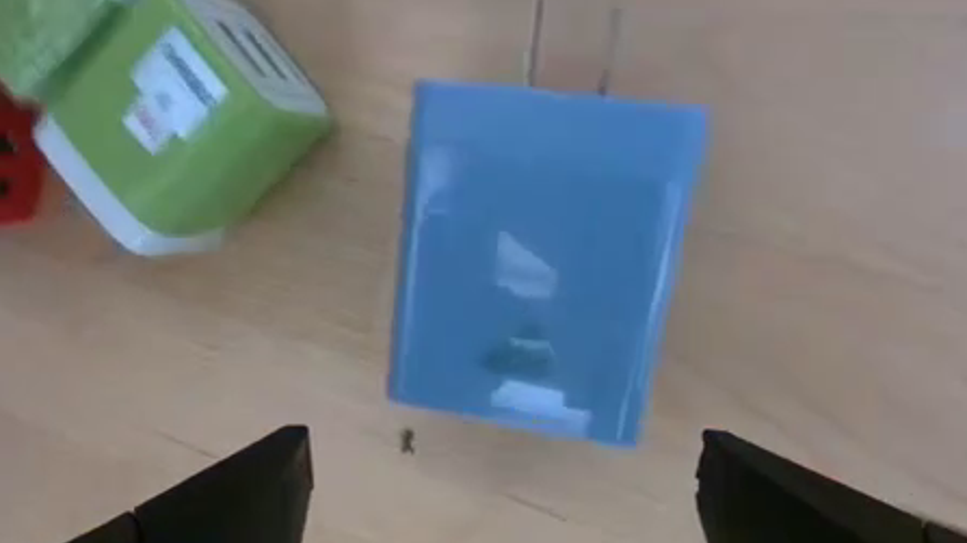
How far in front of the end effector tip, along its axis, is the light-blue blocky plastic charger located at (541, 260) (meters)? 0.013 m
